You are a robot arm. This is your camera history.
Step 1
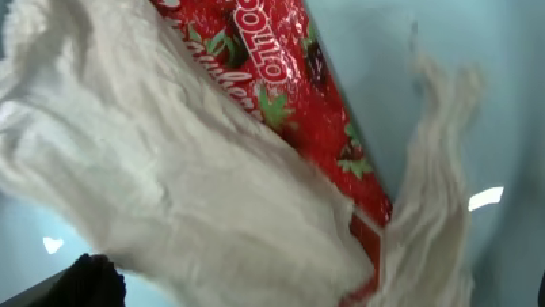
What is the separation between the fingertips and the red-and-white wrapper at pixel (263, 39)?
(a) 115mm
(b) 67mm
(b)
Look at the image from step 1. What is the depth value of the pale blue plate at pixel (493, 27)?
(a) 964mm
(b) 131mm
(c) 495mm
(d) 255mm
(b)
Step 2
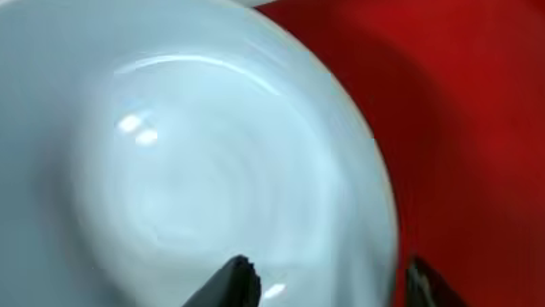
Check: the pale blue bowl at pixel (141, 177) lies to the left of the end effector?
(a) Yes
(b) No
(a)
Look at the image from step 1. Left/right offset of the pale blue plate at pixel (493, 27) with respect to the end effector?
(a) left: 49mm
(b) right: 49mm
(b)
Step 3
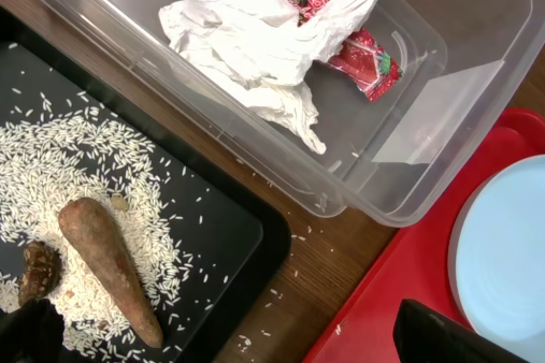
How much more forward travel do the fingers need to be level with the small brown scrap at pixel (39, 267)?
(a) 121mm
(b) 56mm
(a)
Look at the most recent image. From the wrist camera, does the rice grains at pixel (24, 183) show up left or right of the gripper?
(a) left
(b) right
(a)
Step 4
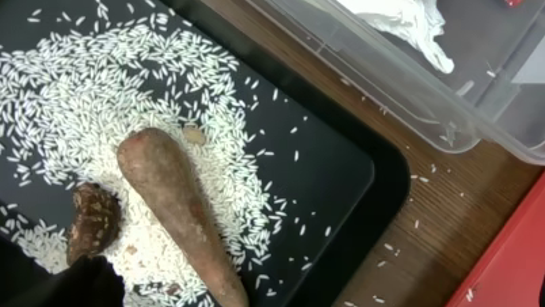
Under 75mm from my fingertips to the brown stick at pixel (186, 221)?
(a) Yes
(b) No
(b)
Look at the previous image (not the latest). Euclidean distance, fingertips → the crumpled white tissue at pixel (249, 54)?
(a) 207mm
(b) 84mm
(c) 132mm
(a)
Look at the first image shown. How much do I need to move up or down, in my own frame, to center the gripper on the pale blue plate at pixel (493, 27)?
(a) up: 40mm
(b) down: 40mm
(a)
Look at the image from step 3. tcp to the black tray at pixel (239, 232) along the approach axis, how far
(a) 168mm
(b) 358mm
(a)
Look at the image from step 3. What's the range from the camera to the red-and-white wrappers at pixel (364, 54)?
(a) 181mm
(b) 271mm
(b)
